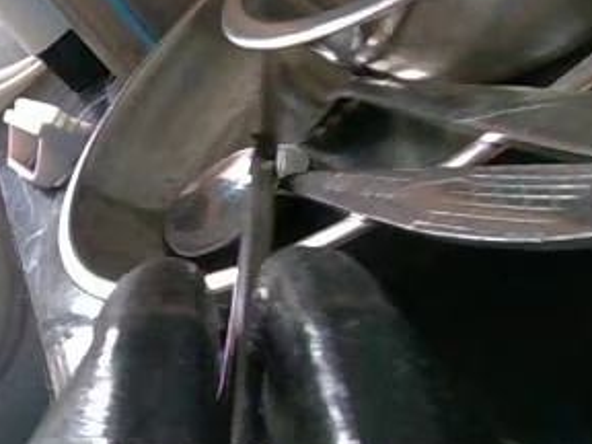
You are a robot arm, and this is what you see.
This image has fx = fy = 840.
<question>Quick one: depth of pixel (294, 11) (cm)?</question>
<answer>21.3 centimetres</answer>
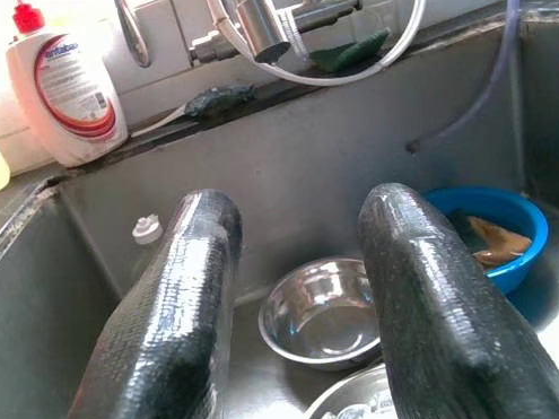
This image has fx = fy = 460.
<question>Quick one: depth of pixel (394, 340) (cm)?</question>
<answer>7.9 centimetres</answer>
